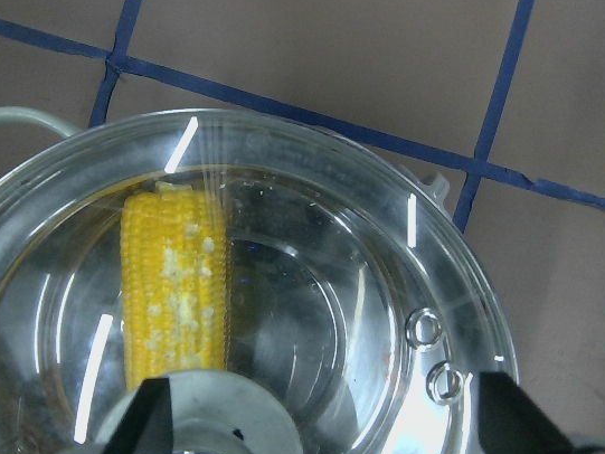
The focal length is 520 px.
left or right of the jaws: the corn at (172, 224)
Answer in a sentence.
=> For the corn, it's left.
How far is the corn displaced vertically from the end effector's aim, in the end effector frame (centimetres)? Tell me briefly.
=> A correction of 4.0cm up.
